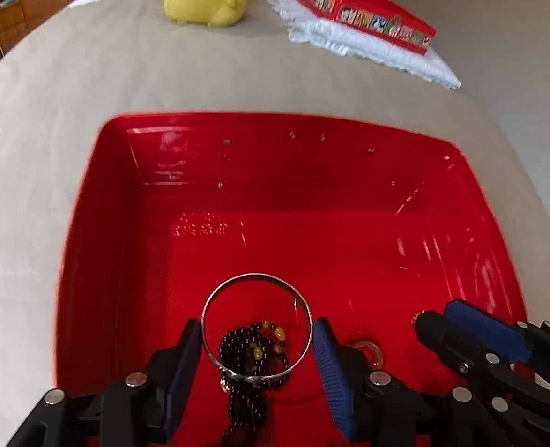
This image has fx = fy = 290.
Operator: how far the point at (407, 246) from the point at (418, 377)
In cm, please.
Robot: 10.1cm
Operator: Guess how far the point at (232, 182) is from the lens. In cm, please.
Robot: 20.1cm
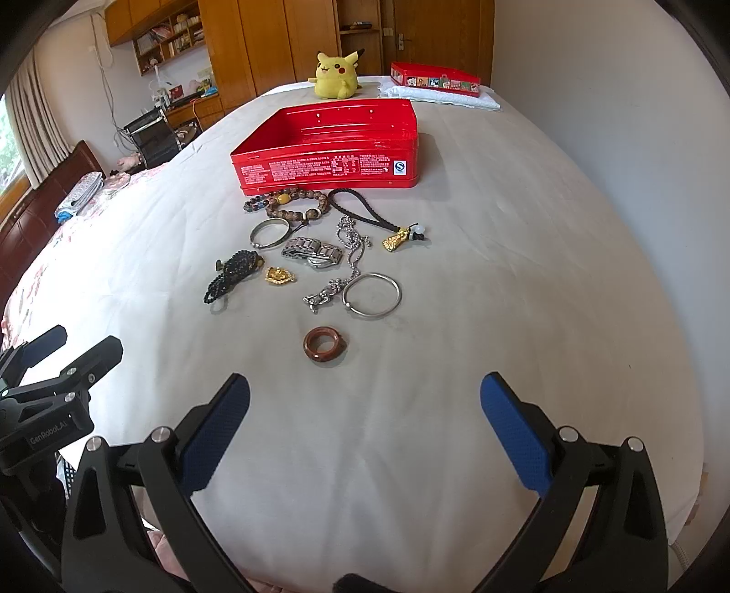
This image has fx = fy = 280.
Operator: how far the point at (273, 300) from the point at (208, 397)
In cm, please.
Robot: 10.3cm
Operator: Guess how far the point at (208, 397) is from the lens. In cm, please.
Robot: 18.8cm
